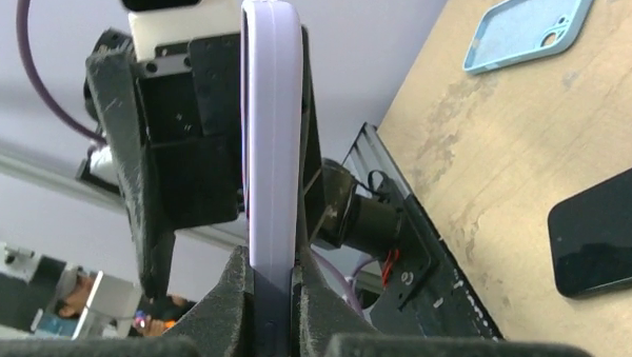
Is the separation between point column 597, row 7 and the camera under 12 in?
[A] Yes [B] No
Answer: B
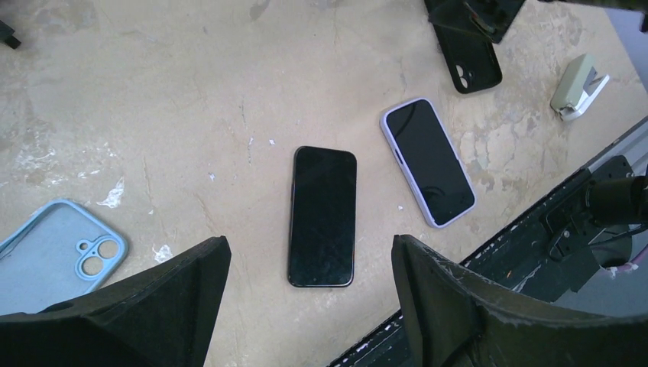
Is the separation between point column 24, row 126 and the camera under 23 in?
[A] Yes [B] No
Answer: A
